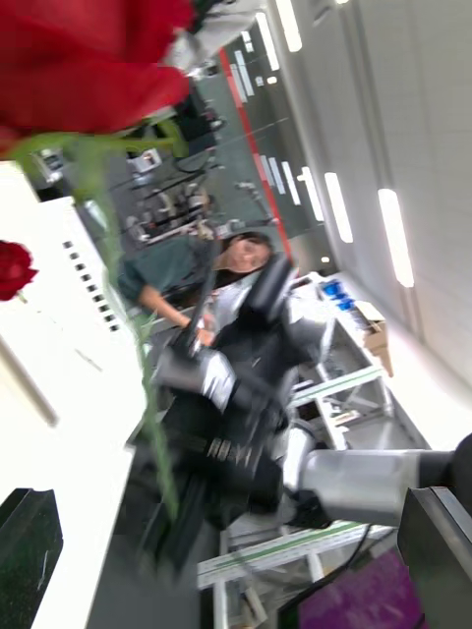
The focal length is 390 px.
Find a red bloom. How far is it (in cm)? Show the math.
Pixel: (22, 269)
Endpoints: (18, 244), (18, 291)
Span in the image = 291 - 244 = 47 px
Real span: about 7.3 cm
Distance = focal length * real span / span in the image = 390 * 7.3 / 47 = 60.6 cm
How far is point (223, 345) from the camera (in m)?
0.348
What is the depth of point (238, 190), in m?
5.919
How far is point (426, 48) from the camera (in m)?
2.986
